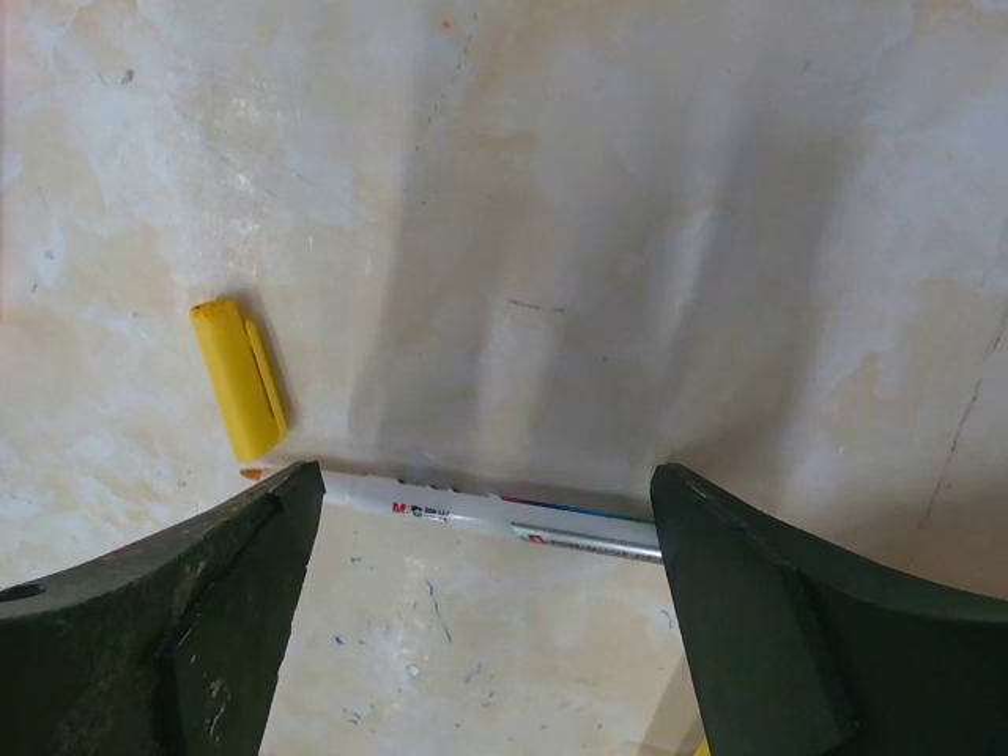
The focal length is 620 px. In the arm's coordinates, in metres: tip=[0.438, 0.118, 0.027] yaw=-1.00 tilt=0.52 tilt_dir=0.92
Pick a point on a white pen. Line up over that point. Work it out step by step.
White pen: pixel (489, 512)
Spot straight below the gripper: (495, 449)
Offset right in the image ≈ -0.001 m
Offset up in the image ≈ -0.016 m
Image right, in the arm's axes = (cos(yaw), sin(yaw)) = (cos(-1.00), sin(-1.00)) = (0.540, -0.841)
Image up, in the arm's axes = (-sin(yaw), cos(yaw)) = (0.841, 0.540)
Move = offset right * image right + offset up * image up = -0.001 * (0.540, -0.841) + (-0.016) * (0.841, 0.540) = (-0.014, -0.008) m
New position = tip + move = (0.438, 0.118) + (-0.014, -0.008) = (0.424, 0.110) m
Distance to move = sqrt((-0.014)^2 + (-0.008)^2) = 0.016 m
Lined up already (within 0.02 m)? 0.016 < 0.02, so yes
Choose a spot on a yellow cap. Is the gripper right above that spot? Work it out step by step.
Yellow cap: pixel (240, 375)
Spot straight below the gripper: (495, 449)
Offset right in the image ≈ -0.063 m
Offset up in the image ≈ 0.019 m
Image right, in the arm's axes = (cos(yaw), sin(yaw)) = (cos(-1.00), sin(-1.00)) = (0.540, -0.841)
Image up, in the arm's axes = (-sin(yaw), cos(yaw)) = (0.841, 0.540)
Move = offset right * image right + offset up * image up = -0.063 * (0.540, -0.841) + 0.019 * (0.841, 0.540) = (-0.018, 0.063) m
New position = tip + move = (0.438, 0.118) + (-0.018, 0.063) = (0.420, 0.181) m
Distance to move = sqrt((-0.018)^2 + 0.063^2) = 0.066 m
Lined up (within 0.02 m)? 0.066 >= 0.02, so no
